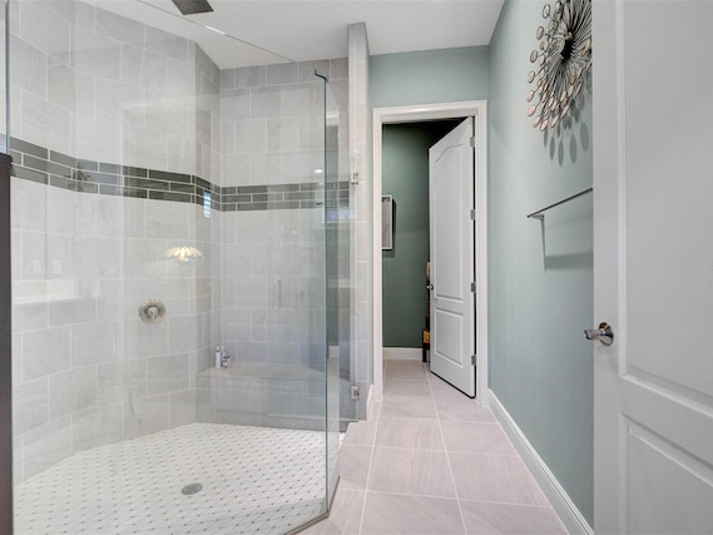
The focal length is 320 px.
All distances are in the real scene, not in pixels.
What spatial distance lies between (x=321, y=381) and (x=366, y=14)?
92.9 inches

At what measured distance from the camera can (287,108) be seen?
210cm

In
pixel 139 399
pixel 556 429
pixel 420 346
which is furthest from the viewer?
pixel 420 346

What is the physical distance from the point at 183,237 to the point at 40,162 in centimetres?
71

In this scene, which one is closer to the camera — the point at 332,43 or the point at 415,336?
the point at 332,43

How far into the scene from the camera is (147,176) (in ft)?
5.98

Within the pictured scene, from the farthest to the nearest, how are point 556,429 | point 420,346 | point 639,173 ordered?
1. point 420,346
2. point 556,429
3. point 639,173

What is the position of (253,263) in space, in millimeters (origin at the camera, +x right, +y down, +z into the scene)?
(-669, -24, 2097)

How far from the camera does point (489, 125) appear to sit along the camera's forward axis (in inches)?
96.7

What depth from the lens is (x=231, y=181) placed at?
2.06 meters

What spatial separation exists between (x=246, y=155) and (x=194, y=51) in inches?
25.7

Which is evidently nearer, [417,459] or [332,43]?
[417,459]

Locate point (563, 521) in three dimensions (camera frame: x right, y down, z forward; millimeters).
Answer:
(855, 1054, 1350)

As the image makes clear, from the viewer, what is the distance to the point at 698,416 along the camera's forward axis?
655mm

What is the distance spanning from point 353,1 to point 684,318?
2375 mm

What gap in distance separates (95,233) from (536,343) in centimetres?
233

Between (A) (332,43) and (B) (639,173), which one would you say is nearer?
(B) (639,173)

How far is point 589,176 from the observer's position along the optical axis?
46.3 inches

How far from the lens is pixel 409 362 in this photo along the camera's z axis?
371 cm

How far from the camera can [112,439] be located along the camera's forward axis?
1.60 meters

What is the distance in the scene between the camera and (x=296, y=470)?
63.6 inches

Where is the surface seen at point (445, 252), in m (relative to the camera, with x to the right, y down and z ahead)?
(0.82, -0.14, 3.01)

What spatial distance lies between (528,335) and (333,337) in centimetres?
112
